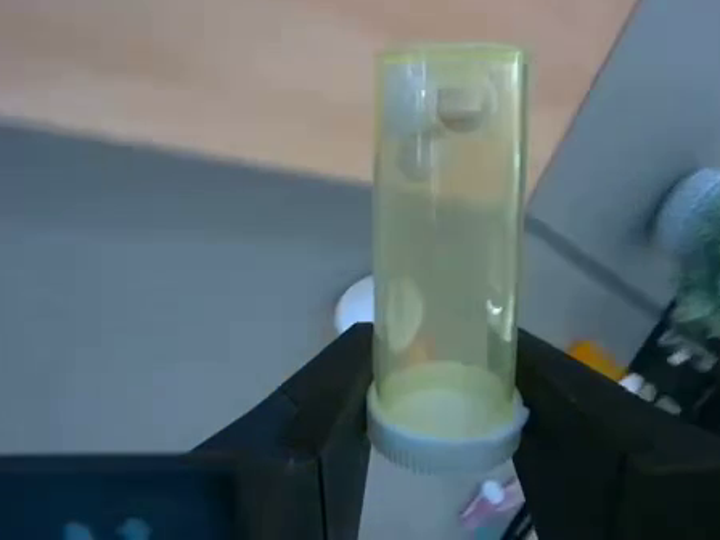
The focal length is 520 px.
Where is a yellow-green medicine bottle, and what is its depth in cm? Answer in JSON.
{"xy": [442, 400], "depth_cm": 8.0}
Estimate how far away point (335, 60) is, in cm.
17.6
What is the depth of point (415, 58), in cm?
7.2
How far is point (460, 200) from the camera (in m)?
0.074
